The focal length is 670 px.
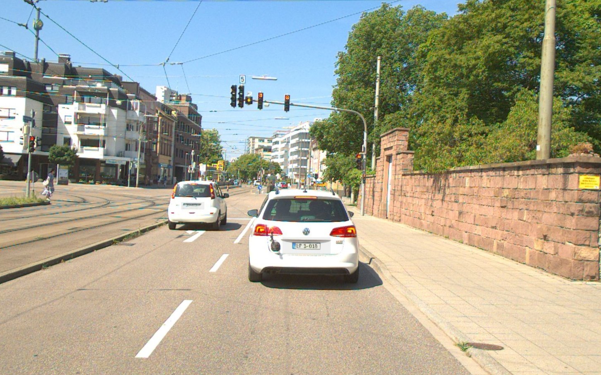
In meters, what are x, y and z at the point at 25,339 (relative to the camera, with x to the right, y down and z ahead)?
(-2.72, 1.43, 6.63)

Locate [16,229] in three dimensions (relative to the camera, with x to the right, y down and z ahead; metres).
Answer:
(-7.90, 1.11, 18.62)

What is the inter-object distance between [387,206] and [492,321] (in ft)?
80.8

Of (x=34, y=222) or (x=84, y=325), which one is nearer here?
(x=84, y=325)

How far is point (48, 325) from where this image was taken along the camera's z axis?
7.30 metres

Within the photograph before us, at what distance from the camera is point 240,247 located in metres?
16.8

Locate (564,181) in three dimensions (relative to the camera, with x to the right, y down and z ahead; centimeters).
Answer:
(458, -11, 1166)

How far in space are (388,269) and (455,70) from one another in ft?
84.2

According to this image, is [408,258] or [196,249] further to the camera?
[196,249]

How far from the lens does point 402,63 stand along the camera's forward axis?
50.1 m

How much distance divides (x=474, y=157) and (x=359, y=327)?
12.9 meters

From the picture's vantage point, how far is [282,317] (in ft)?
25.8

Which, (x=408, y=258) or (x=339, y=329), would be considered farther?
(x=408, y=258)

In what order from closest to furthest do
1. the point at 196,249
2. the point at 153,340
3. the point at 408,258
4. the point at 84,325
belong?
the point at 153,340
the point at 84,325
the point at 408,258
the point at 196,249

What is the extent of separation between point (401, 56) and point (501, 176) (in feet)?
102

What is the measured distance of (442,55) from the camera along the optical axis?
35375 mm

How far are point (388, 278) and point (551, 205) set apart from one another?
334cm

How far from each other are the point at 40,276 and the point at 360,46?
39107mm

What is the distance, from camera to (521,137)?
1893 centimetres

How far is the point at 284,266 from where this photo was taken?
957 centimetres

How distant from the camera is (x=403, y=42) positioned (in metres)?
45.3

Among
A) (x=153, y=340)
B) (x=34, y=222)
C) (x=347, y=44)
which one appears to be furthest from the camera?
(x=347, y=44)

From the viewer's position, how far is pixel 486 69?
3159 cm
